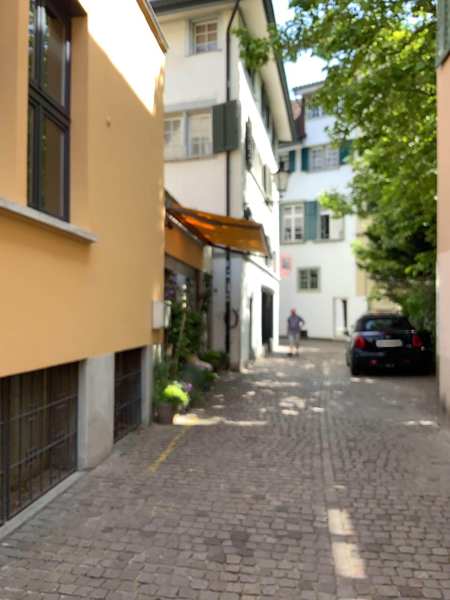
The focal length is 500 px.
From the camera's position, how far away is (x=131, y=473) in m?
4.34

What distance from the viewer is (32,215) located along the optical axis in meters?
3.44

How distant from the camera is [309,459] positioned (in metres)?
4.85

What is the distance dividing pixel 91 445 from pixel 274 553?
2.17m

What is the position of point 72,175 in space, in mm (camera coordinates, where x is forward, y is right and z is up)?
(4473, -1359, 1085)

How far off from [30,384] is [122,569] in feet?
4.85

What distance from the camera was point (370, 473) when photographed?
4.43 m

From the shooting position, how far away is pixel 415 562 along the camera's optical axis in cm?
291

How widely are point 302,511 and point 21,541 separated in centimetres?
187

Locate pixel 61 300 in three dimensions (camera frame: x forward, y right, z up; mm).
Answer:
(3939, -1288, -14)

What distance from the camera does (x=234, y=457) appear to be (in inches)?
193

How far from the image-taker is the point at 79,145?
4.53 metres

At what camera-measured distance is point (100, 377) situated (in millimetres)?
4715

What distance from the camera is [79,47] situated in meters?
4.52

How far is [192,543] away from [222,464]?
1.60 meters

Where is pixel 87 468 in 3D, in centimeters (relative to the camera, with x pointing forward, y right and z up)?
(443, -122, -150)
